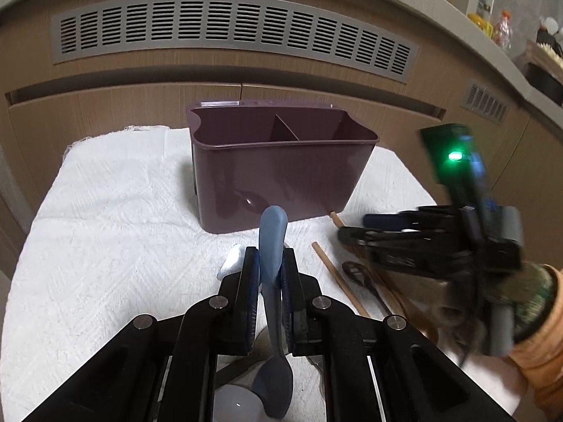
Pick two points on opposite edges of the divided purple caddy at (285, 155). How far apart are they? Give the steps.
Actual size ~ 13.2 cm
Edges: (279, 101), (293, 220)
Size in pixels = sqrt((293 - 279)**2 + (220 - 101)**2) = 120 px
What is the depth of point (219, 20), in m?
0.263
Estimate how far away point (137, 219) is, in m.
0.235
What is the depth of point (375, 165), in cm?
39.7
